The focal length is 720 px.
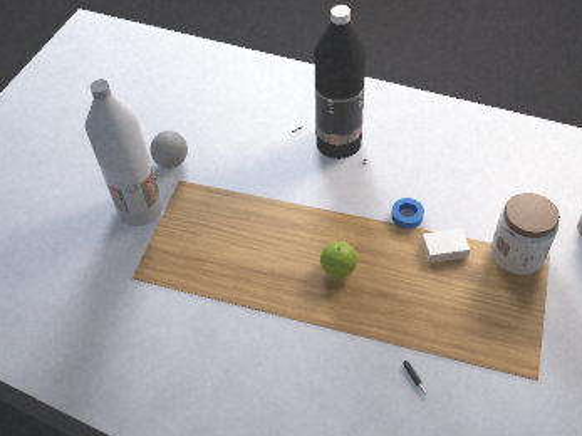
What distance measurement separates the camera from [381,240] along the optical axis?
4.153 ft

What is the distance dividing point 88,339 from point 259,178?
1.433 feet

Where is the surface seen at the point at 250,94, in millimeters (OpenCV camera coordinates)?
(-85, -260, 1502)

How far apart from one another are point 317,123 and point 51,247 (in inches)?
21.45

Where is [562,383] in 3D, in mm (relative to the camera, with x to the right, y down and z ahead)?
(394, 241, 1105)

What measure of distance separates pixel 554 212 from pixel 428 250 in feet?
0.656

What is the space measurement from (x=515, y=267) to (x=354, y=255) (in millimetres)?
255

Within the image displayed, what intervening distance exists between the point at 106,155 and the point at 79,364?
1.131 feet

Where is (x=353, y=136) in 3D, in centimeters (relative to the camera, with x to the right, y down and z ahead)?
(11.4, -15.1, 134.5)

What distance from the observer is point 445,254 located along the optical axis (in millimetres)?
1220

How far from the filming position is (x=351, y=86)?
4.067 feet

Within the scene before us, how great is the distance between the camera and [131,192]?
4.029 feet

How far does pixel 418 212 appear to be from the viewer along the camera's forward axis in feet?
4.186

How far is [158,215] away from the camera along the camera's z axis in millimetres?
1318

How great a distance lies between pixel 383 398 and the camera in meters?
1.098

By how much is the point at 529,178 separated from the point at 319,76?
0.424 m

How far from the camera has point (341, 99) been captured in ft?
4.131

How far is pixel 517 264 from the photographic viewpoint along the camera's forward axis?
1189mm
